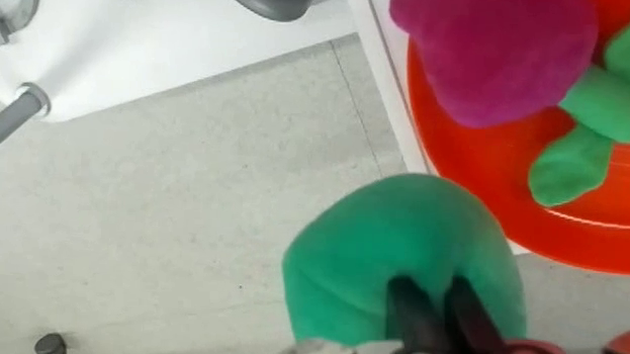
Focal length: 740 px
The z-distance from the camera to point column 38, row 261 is 1609 millimetres.
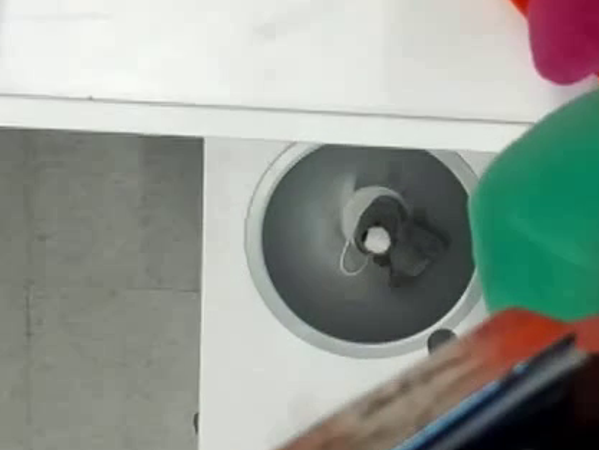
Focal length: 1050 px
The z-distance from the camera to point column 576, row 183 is 164 millimetres.
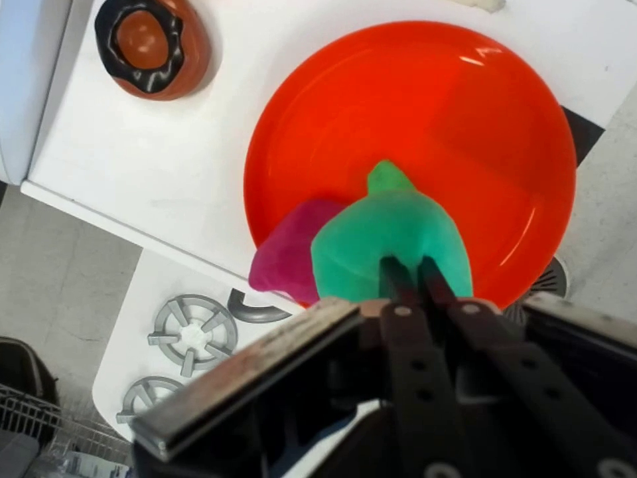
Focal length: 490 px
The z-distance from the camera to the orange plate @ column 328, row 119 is 278 millimetres.
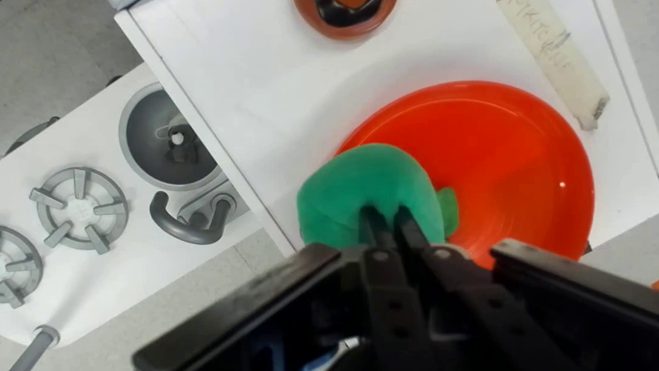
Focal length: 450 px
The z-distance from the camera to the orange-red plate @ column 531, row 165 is 301 millimetres.
